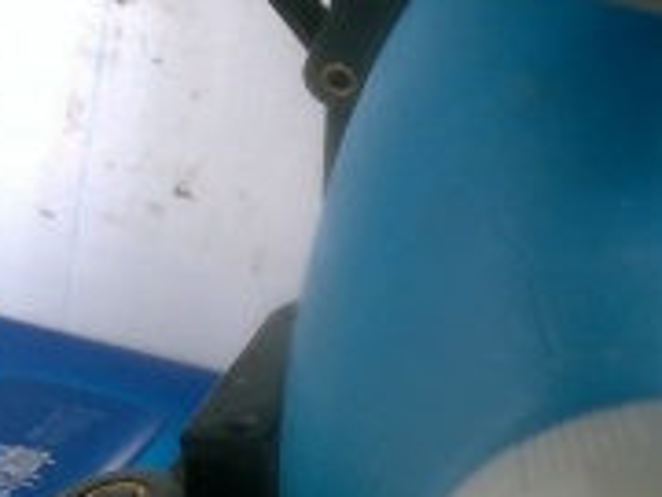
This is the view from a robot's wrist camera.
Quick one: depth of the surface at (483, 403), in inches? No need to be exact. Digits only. 3
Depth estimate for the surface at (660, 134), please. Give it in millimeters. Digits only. 70
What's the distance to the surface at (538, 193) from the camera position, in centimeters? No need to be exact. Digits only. 7
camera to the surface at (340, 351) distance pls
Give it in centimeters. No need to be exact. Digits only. 8
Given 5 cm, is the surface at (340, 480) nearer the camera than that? No.
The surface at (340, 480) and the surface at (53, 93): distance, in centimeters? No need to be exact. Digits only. 30
